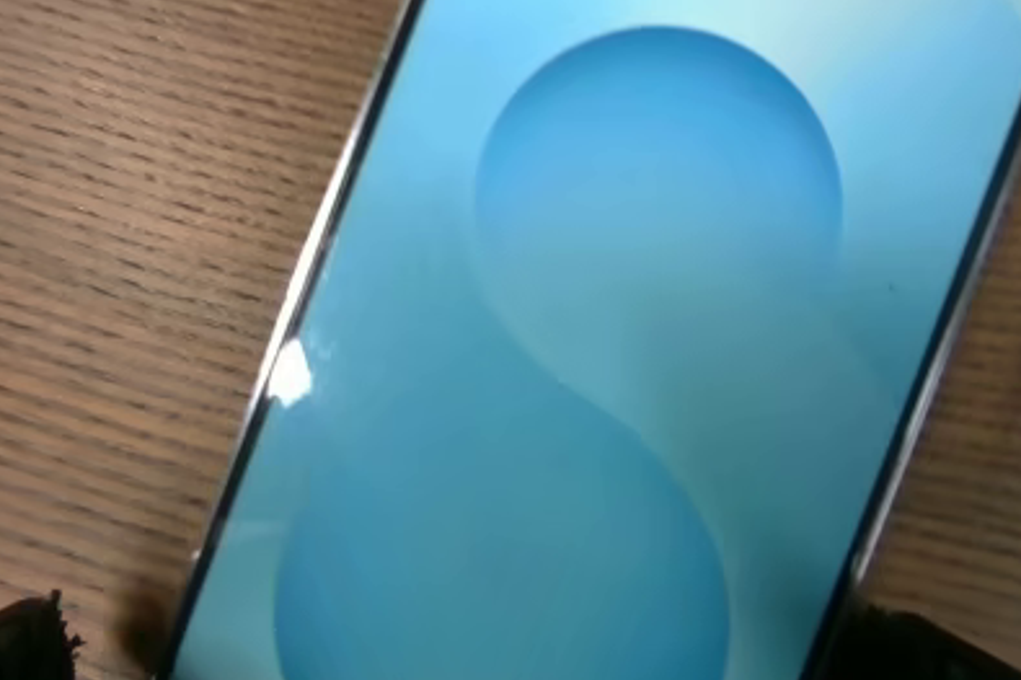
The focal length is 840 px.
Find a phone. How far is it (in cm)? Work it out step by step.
Location: (644, 252)
Endpoints: (304, 257), (896, 480)
Size in pixels = √((896 - 304)² + (480 - 257)²) = 633 px
Real size ≈ 7.2 cm
Distance = focal length · real size / size in pixels = 840 · 7.2 / 633 = 9.6 cm
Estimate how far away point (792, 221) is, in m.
0.094
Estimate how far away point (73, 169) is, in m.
0.107
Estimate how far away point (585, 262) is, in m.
0.096
